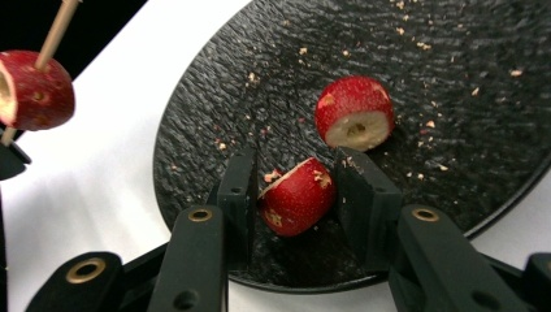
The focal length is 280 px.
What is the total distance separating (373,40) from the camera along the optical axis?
0.493 ft

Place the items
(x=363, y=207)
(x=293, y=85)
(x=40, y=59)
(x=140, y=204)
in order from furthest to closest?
(x=140, y=204), (x=293, y=85), (x=40, y=59), (x=363, y=207)

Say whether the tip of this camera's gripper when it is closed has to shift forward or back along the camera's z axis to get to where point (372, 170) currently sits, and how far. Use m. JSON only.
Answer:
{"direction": "back", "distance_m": 0.034}

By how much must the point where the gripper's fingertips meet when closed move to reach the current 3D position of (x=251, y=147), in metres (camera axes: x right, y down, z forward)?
(-0.022, -0.011, 0.045)

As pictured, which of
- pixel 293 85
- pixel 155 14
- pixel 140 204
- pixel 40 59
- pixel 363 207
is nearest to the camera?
pixel 363 207

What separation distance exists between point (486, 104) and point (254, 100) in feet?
0.387

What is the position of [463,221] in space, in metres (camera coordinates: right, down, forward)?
(0.056, 0.020, 0.083)

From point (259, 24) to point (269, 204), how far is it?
0.520ft

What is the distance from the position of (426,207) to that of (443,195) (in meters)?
0.030

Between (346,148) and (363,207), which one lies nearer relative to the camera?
(363,207)

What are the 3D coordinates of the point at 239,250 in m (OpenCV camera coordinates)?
(-0.009, 0.025, 0.075)

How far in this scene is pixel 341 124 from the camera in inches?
4.19

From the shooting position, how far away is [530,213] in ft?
0.305

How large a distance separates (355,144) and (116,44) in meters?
0.432

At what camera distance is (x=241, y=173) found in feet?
0.277

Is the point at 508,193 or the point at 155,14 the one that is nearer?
the point at 508,193

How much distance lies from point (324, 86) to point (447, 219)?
104mm

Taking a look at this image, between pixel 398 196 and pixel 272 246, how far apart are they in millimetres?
60

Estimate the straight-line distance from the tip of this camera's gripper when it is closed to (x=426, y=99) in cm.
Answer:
6.3

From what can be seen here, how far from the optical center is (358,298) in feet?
0.346

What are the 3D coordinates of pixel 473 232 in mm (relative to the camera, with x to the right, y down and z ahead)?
(56, 22, 79)

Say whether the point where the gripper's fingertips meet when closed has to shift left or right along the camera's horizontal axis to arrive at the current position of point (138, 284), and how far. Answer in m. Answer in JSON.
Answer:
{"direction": "left", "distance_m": 0.040}

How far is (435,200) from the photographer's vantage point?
93 mm

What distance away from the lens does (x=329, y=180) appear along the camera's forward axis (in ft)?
0.305

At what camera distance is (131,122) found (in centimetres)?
27.0

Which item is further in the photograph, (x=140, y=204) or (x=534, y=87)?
(x=140, y=204)

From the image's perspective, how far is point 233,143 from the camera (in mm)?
166
